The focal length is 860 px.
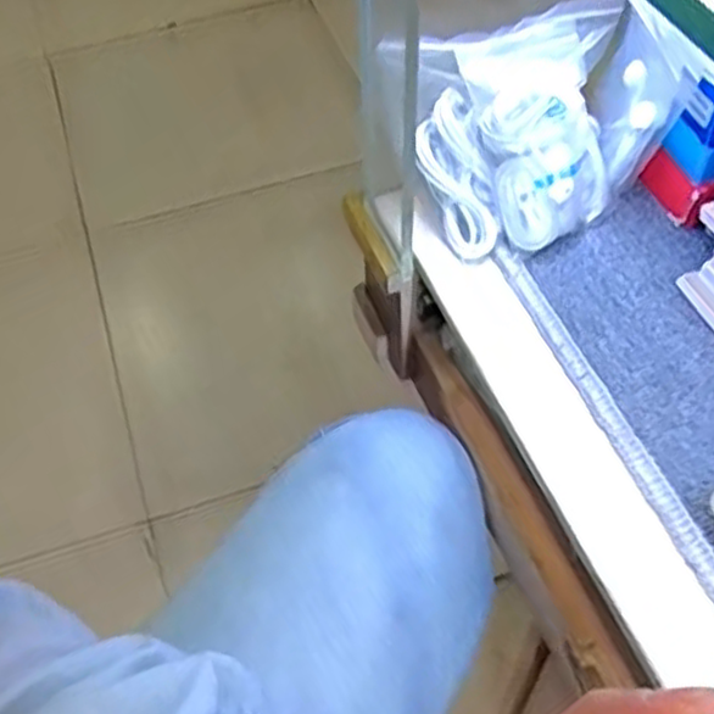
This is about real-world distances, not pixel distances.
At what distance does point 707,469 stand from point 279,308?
112.5 centimetres

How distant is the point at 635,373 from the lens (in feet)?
1.567

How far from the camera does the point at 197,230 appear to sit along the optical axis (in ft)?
5.079

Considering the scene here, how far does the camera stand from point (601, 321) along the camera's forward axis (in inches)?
19.74

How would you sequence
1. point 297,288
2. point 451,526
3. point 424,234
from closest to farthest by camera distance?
point 451,526
point 424,234
point 297,288

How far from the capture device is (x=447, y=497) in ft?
1.659

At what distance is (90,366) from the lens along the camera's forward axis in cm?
157.4

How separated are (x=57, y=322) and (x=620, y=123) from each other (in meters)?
1.247

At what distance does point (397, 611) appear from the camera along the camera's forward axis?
0.451 meters

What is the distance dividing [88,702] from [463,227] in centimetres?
37.1

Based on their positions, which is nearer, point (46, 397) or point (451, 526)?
point (451, 526)

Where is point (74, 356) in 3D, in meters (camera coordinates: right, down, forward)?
(-0.522, -0.001, 1.569)

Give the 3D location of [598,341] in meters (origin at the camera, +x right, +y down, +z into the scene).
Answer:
(0.138, -0.009, 0.492)

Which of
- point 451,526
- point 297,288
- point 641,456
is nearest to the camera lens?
point 641,456

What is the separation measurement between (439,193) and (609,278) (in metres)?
0.117

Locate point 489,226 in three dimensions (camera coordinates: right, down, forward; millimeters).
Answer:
(82, -81, 534)

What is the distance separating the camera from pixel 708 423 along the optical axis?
0.457 metres

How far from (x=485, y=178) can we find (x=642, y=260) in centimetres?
10.8

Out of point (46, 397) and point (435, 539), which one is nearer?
point (435, 539)

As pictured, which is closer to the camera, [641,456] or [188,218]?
[641,456]

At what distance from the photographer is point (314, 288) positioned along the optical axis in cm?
150.1

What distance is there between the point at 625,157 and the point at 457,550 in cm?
25.9

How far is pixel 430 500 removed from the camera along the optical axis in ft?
1.636
